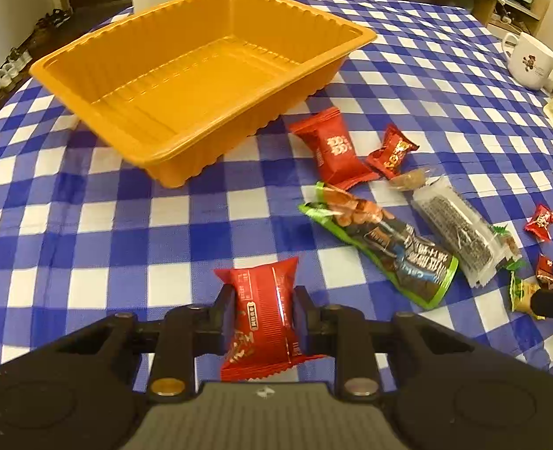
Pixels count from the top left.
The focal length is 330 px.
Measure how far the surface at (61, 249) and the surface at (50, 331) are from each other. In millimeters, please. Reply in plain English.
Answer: Approximately 59 mm.
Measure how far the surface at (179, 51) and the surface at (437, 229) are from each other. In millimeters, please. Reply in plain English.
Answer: Approximately 325 mm.
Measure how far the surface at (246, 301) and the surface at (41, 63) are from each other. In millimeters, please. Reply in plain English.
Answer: Approximately 278 mm.
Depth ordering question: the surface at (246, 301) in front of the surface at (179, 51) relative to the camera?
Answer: yes
